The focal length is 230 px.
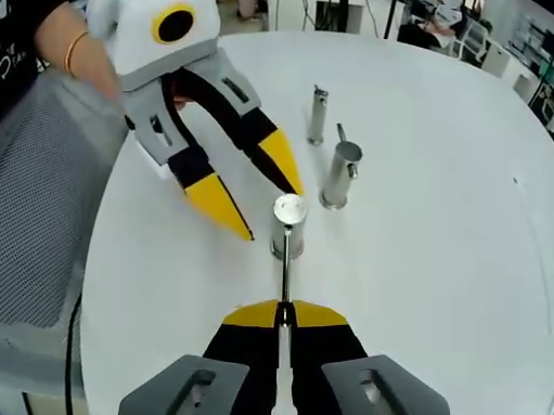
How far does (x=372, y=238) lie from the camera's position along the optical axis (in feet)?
0.602

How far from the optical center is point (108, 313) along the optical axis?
0.488 ft

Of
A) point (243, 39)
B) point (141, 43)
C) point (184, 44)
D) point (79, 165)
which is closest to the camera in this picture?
point (141, 43)

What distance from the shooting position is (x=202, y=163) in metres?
0.126

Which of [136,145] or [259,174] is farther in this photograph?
[136,145]

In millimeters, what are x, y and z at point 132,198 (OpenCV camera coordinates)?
(-151, -8, 208)

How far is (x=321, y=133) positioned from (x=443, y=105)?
0.896ft

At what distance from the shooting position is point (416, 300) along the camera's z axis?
0.155 m

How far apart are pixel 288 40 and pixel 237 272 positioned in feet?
1.545

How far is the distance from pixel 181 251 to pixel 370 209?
170mm

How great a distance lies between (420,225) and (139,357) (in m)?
0.275

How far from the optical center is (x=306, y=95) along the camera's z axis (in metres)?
0.284

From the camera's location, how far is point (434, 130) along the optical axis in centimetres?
25.5

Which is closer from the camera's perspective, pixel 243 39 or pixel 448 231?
pixel 448 231

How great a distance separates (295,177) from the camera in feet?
0.486

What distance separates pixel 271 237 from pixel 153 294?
112mm

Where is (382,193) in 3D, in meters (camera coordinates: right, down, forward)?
(0.102, -0.013, 0.206)

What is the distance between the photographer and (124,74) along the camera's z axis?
95 mm

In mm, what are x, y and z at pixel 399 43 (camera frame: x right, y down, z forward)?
(336, -439, 438)

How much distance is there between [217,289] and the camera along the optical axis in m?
0.166

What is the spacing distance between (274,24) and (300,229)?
2.027 meters

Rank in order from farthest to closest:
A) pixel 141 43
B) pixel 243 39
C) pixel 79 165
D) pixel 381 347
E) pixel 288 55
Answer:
pixel 243 39 > pixel 288 55 > pixel 79 165 > pixel 381 347 > pixel 141 43

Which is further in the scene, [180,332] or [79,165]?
[79,165]
